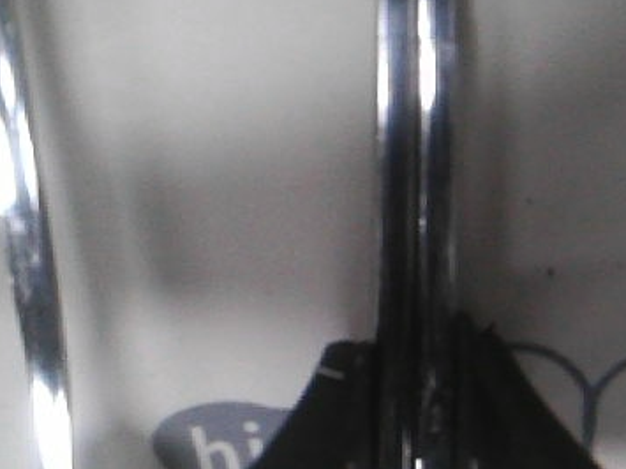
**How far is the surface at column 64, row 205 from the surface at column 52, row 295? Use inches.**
0.5

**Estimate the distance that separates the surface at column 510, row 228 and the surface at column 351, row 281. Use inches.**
0.9

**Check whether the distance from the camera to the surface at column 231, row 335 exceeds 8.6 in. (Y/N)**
N

